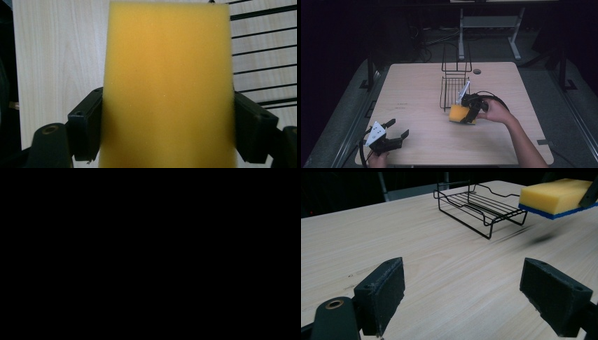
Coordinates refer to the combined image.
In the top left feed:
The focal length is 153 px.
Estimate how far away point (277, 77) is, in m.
0.173
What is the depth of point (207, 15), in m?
0.071
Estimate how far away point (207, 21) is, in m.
0.071
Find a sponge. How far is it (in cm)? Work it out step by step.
Pixel: (168, 84)
Opposite edges: (103, 85), (232, 85)
Size in pixels = 232 - 103 = 129 px
Actual size ≈ 6.0 cm
Depth = focal length * actual size / size in pixels = 153 * 6.0 / 129 = 7.1 cm
